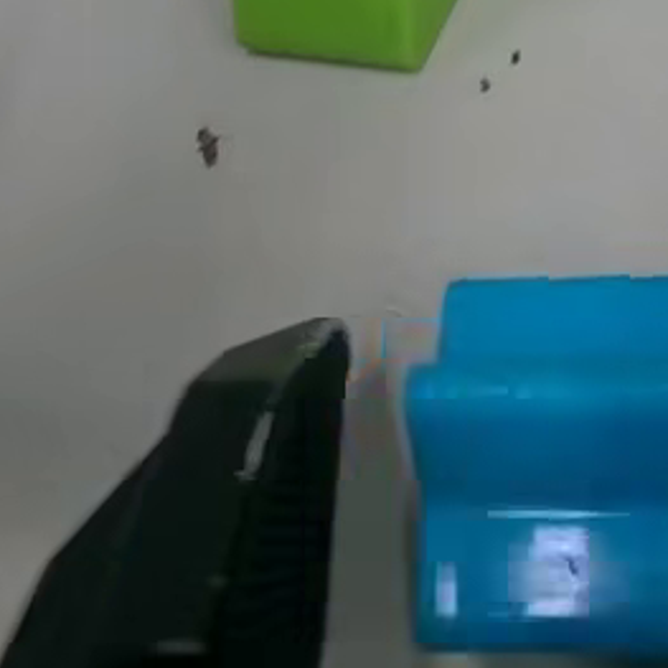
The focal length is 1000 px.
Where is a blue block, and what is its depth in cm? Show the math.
Pixel: (600, 422)
Endpoints: (597, 279), (602, 652)
Apparent size = √((602 - 597)² + (652 - 279)²) = 373 px
Real size ≈ 3.3 cm
Distance = focal length × real size / apparent size = 1000 × 3.3 / 373 = 8.8 cm
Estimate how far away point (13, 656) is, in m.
0.064
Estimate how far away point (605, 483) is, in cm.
8.4
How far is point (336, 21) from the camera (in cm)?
13.8
